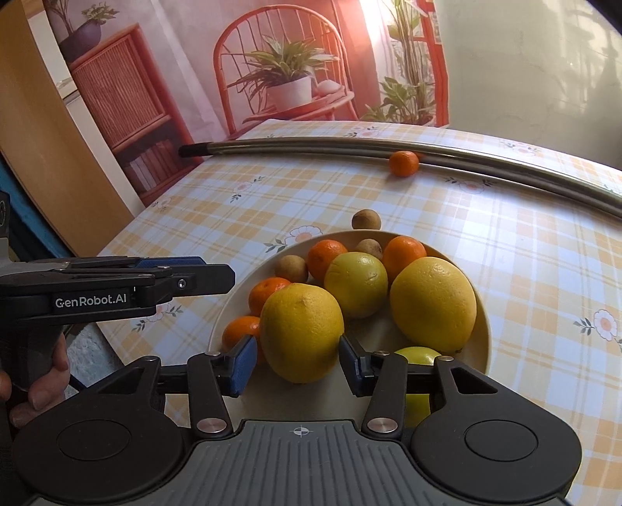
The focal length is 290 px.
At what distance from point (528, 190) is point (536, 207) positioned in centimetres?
3.5

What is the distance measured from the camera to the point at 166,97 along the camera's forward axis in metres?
0.591

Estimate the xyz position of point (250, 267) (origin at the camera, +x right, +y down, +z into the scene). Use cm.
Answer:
(-4.7, -0.5, 29.4)

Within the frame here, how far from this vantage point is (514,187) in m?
0.265

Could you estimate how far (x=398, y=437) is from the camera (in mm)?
54

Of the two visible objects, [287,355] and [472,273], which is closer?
[287,355]

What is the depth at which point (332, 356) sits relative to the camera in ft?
0.436

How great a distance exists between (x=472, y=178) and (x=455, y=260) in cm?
14.7

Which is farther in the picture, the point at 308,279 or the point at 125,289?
the point at 308,279

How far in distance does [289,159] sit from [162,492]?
0.465 metres

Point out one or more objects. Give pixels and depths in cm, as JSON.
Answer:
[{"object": "big yellow fruits", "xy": [434, 304], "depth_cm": 15.3}, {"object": "kiwi", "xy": [365, 219], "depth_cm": 25.9}, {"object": "metal pole", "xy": [485, 161], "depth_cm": 27.5}, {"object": "bowl", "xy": [480, 311], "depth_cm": 16.0}, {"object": "mandarin", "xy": [404, 164], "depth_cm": 31.3}]

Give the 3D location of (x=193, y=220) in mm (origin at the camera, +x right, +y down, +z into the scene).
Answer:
(-150, -75, 399)

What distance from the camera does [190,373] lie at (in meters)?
0.080

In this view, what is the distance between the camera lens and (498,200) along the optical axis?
259 mm

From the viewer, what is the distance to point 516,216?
0.236 metres

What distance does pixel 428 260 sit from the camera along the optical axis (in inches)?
6.69

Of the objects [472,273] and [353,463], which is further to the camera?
[472,273]

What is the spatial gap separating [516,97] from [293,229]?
130.5cm
